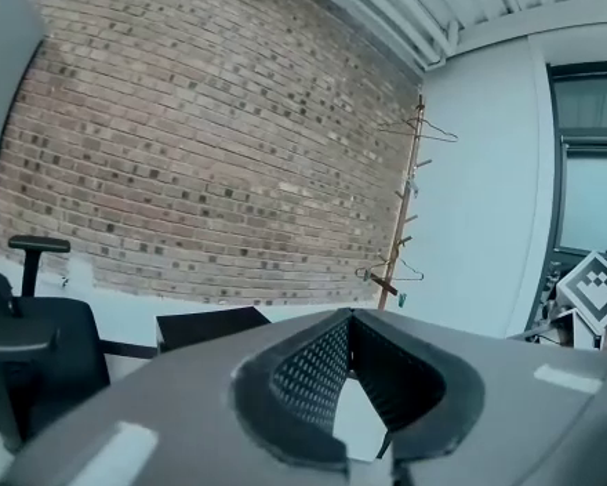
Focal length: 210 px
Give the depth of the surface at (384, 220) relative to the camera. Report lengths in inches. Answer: 62.1
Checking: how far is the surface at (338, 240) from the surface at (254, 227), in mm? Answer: 581
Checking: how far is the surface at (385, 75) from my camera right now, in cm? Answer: 124.4
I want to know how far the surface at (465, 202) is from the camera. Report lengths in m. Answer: 1.103
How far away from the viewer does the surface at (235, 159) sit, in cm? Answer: 102.7
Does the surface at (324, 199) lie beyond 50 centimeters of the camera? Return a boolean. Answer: True
